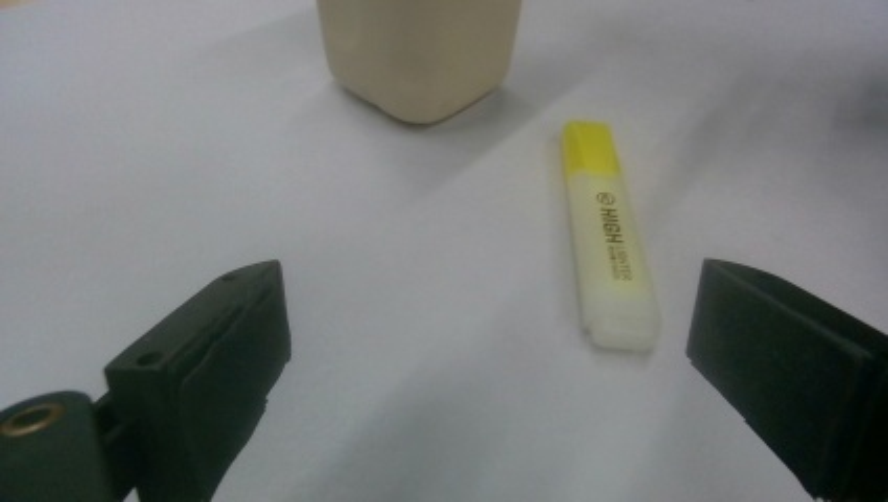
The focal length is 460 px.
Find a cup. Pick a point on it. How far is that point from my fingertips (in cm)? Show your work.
Where the fingertips would meet: at (482, 281), depth ≈ 11.4 cm
Cup: at (419, 53), depth ≈ 19.4 cm
Forward = object depth − fingertip depth = 19.4 − 11.4 = 8.0 cm
Right of the fingertips ≈ -2.0 cm
Down from the fingertips ≈ -9.2 cm
Straight-line distance = √(forward² + right² + down²) = √(8.0² + (-2.0)² + (-9.2)²) = 12.4 cm
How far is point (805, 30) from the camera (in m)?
0.336
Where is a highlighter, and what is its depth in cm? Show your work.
Location: (610, 239)
Edge pixels: (573, 241), (635, 232)
Span in the image = √((635 − 573)² + (241 − 232)²) = 63 px
Physical span ≈ 2.3 cm
Depth = focal length × physical span / span in the image = 460 × 2.3 / 63 = 16.8 cm
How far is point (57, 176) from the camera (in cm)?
19.6
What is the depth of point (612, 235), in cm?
17.2
